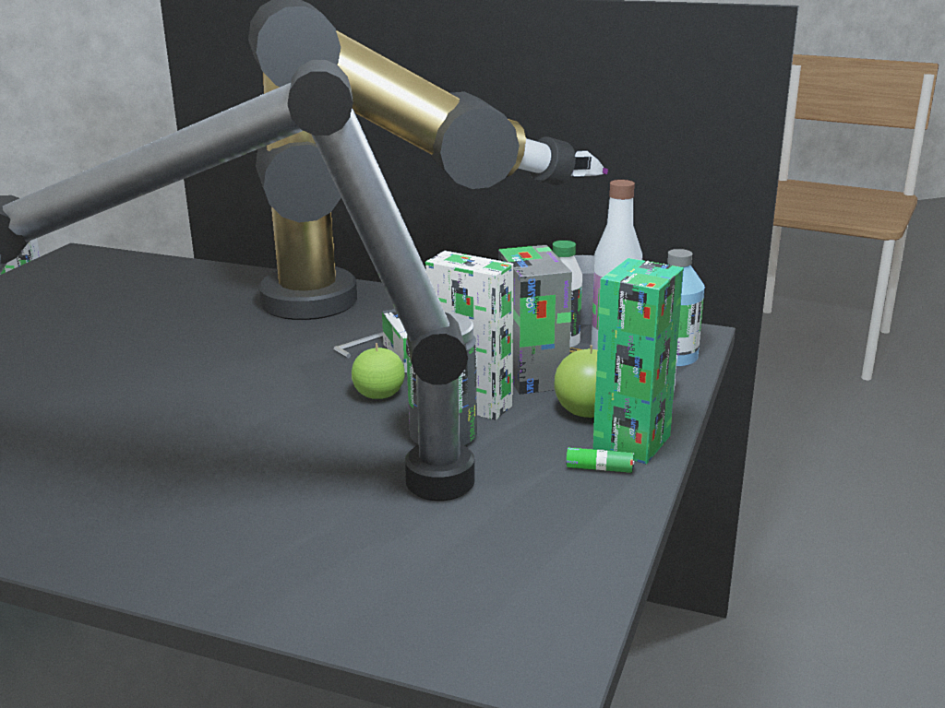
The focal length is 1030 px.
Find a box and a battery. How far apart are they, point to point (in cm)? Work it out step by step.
Box: at (637, 357), depth ~ 107.2 cm
Battery: at (600, 460), depth ~ 109.6 cm
Difference across the image ~ 11.5 cm
Depth difference = 109.6 - 107.2 = 2.4 cm
Total distance = sqrt(difference across the image**2 + depth difference**2) = sqrt(11.5**2 + 2.4**2) = 11.7 cm
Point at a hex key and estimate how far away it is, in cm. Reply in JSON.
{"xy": [355, 343], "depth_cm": 140.2}
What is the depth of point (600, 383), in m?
1.108
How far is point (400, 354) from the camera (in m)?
1.328
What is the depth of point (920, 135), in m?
3.074
